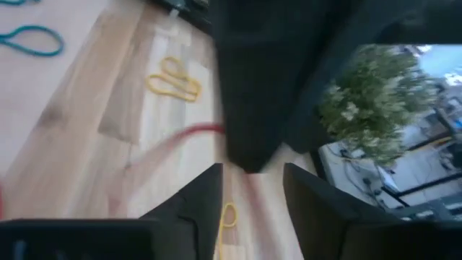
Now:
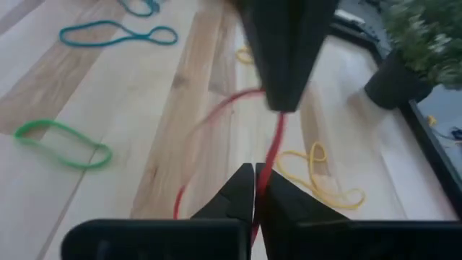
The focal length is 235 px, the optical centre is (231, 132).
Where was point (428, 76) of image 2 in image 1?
[337, 135]
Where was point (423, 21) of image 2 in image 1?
[339, 87]
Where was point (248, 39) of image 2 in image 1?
moved
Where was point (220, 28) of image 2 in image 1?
[132, 42]
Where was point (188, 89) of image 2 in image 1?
[64, 130]
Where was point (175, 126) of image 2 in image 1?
[27, 196]
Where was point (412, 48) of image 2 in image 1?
[327, 108]
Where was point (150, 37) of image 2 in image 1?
[12, 40]
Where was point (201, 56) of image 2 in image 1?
[95, 80]
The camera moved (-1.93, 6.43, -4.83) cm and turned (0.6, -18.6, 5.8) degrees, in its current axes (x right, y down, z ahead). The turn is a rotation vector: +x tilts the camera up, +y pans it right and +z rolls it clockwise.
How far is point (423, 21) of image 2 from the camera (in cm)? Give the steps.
Same point in image 1: (339, 87)
Lens distortion: small
Without the rotation = (339, 87) rotated by (-0.6, 18.6, -5.8) degrees = (445, 61)
Parallax in y = 61 - 21 = 40 px
Pixels from centre = 61 - 132 = -71 px
Depth = (focal length * move down - pixels from centre * move ahead) / parallax = (235 * 6.43 - (-71) * (-4.83)) / 40 = (1511.05 - 342.93) / 40 = 1168.12 / 40 = 29.2 cm
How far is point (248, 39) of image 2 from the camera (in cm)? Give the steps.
Same point in image 1: it moved, so can't triangulate
Estimated depth: about 8.4 cm
